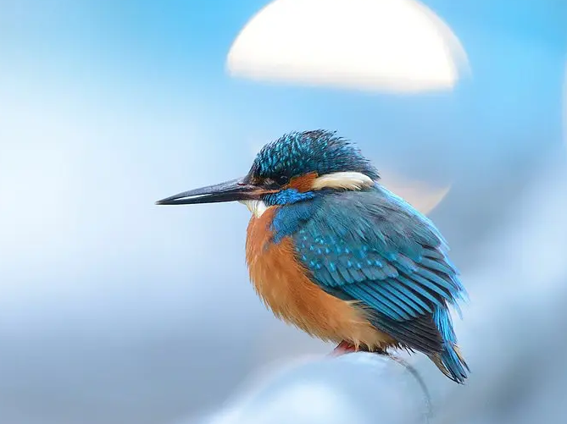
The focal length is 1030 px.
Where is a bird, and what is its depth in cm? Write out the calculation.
Location: (344, 251)
Opposite edges: (252, 167), (469, 368)
Size in pixels = sqrt((469 - 252)^2 + (368 - 167)^2) = 296 px
True size ≈ 10.8 cm
Distance from the camera = focal length * true size / size in pixels = 1030 * 10.8 / 296 = 37.6 cm
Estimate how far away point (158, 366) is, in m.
0.46
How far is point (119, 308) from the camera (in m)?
0.47
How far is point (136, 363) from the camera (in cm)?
46.1
